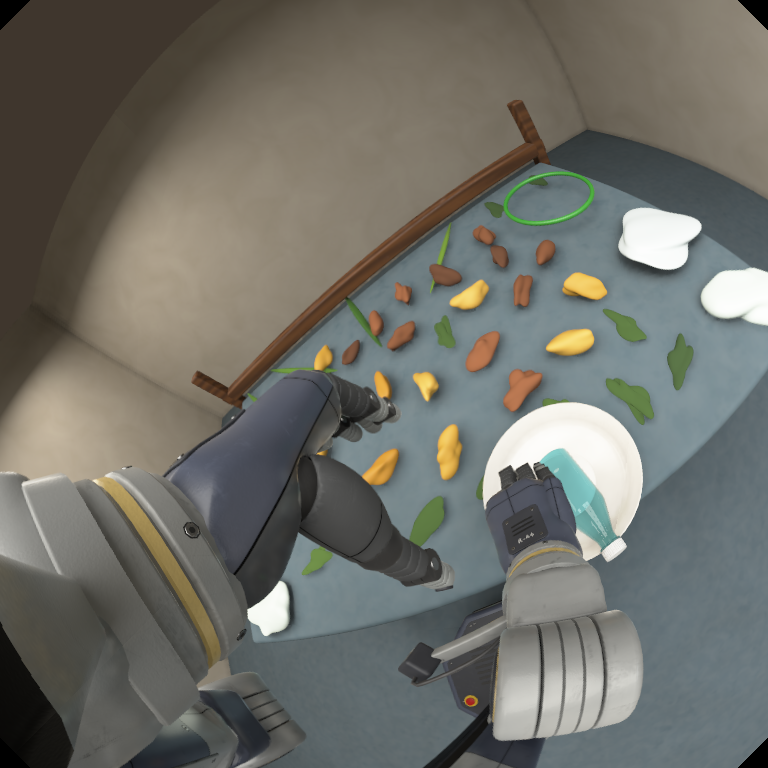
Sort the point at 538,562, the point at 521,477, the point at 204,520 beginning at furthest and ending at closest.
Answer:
the point at 521,477, the point at 538,562, the point at 204,520

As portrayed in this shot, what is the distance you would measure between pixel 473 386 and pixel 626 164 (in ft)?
8.109

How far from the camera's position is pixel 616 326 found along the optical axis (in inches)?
19.47

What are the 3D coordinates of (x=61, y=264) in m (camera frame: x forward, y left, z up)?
(1.534, 2.777, 1.029)

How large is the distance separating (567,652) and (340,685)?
5.925ft

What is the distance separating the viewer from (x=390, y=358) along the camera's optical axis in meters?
0.849

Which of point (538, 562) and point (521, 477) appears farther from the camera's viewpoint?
point (521, 477)

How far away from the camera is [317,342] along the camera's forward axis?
1132mm

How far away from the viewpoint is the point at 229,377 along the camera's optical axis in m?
2.959

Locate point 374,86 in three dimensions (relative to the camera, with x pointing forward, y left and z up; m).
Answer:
(1.498, 0.066, 2.075)

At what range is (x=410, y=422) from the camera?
70.8 centimetres

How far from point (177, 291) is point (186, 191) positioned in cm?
85.8

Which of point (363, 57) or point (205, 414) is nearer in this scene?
point (363, 57)

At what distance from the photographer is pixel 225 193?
5.875 feet

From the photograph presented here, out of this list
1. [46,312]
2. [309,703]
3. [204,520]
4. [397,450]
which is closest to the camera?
[204,520]

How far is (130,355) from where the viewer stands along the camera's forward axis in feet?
7.857

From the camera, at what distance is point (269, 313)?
261.1 centimetres

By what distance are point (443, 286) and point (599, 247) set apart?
0.446 m

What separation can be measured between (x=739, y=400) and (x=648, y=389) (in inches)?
7.51

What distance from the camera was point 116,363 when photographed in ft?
7.727

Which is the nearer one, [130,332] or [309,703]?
[309,703]

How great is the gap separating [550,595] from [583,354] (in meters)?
0.518

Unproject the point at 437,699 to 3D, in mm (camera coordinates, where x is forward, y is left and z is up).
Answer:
(848, -229, -1352)
